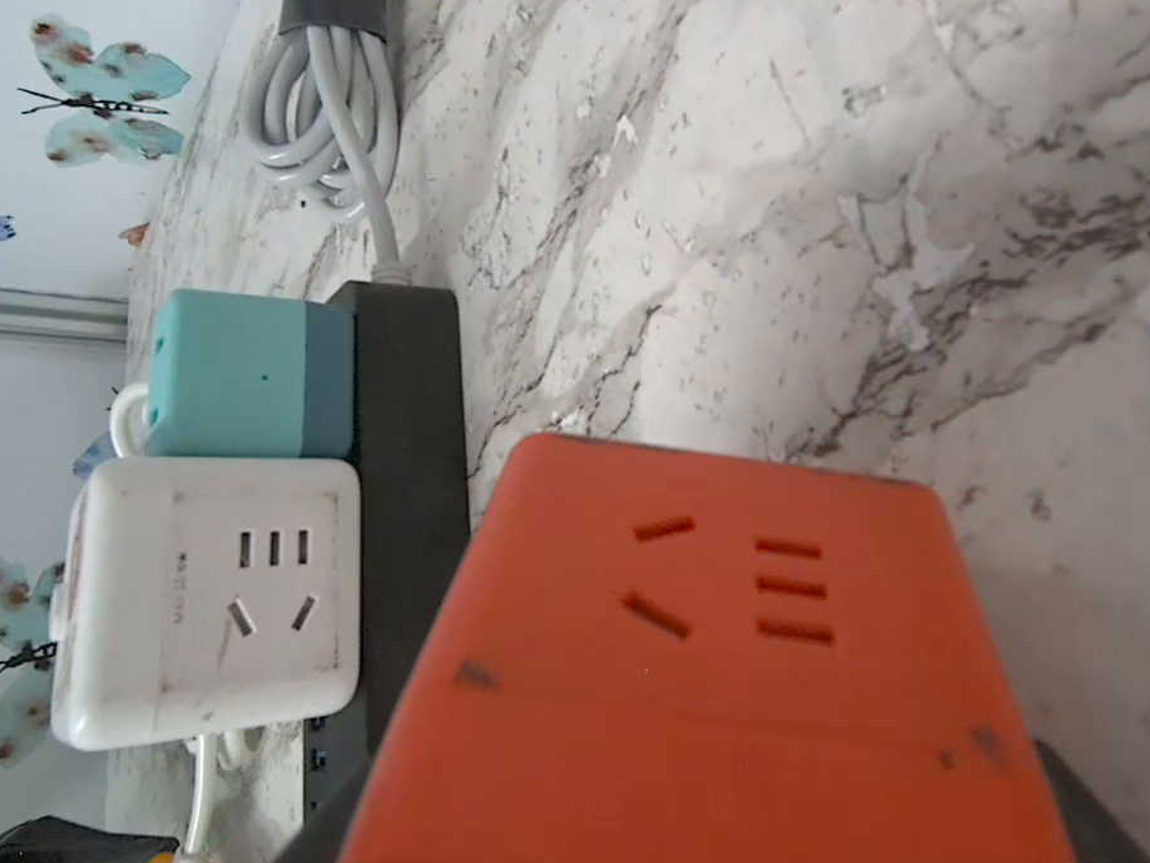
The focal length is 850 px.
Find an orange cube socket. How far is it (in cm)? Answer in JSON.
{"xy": [712, 854], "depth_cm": 6.5}
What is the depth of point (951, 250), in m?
0.135
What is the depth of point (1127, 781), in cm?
10.9
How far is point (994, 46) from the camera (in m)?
0.133
